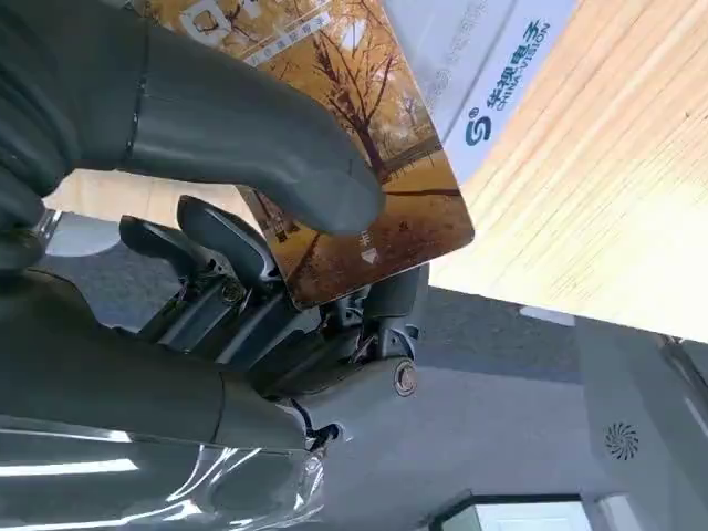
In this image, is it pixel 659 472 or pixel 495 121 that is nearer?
pixel 495 121

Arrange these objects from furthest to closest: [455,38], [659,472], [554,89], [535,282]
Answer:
[659,472] → [535,282] → [554,89] → [455,38]

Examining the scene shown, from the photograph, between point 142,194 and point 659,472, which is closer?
point 142,194

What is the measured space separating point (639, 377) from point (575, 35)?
1.33 m

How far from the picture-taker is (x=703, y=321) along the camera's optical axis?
0.946ft

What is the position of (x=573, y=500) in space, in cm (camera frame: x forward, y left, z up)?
(354.7, -167.7, -179.7)

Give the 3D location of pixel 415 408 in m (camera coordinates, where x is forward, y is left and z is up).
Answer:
(2.016, -0.261, -0.608)

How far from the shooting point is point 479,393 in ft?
6.56

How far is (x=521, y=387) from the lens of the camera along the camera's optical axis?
6.646ft

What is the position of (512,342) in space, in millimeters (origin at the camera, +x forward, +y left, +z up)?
(1757, -592, -287)

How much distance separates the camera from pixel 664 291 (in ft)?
0.85

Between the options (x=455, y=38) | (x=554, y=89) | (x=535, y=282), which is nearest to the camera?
(x=455, y=38)

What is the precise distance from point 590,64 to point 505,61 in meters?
0.05

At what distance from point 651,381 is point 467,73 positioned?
4.597 feet

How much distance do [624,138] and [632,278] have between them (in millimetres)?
97

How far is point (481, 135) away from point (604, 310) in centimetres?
17.5

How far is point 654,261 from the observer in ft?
0.78

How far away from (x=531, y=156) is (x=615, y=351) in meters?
1.28

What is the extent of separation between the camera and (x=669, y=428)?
1122 millimetres

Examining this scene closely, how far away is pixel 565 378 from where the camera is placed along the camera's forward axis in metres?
2.04

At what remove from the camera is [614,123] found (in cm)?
17.3

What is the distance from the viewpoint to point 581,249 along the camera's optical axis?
223mm

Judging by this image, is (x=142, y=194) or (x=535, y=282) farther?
(x=535, y=282)
